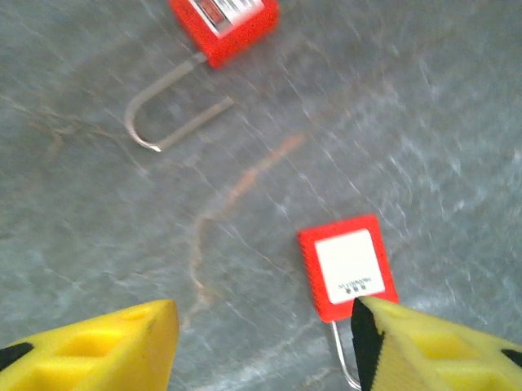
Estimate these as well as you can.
<question>After swapping the red lockout tag @ column 343, row 252 with the padlock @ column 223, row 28, is the padlock on the right or left side of the red lockout tag @ column 343, row 252, as seen by the camera?</question>
<answer>right</answer>
<question>In a left-right flipped copy of this picture, which side would the padlock be on relative to the red lockout tag @ column 343, row 252, right or left?</question>
<answer>right</answer>
<question>If you scatter-plot the objects' pixel coordinates on matplotlib's default y-up axes without inverting them, which of the padlock or the red lockout tag @ column 343, row 252 is plotted lower?</question>
<answer>the padlock</answer>
